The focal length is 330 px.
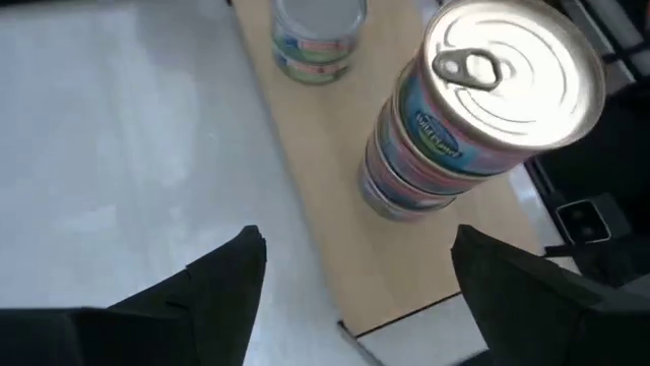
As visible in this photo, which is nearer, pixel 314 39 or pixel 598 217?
pixel 314 39

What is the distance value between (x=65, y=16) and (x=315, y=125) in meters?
0.322

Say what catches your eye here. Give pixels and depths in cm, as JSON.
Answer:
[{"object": "silver-lidded tin", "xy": [317, 32], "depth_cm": 26.5}, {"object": "gold pull-tab lid", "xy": [498, 75], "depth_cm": 14.7}]

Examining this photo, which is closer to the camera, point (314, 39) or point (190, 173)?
point (314, 39)

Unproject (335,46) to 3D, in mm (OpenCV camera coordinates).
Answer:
(6, -117, 276)

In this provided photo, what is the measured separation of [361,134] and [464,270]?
0.231 metres

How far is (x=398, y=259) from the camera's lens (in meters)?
0.283

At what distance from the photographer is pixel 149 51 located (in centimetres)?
37.1

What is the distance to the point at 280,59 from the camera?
12.12 inches

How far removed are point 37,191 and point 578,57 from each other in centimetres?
42.6

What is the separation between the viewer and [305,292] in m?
0.312

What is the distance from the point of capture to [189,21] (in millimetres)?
392

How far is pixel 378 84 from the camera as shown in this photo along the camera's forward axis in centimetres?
33.6

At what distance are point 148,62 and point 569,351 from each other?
428 millimetres

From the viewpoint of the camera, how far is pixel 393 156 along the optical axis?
0.201 meters

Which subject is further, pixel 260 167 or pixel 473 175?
pixel 260 167

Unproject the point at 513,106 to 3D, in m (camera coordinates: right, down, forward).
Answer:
(0.082, -0.035, 0.145)

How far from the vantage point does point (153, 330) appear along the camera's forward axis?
0.162 ft
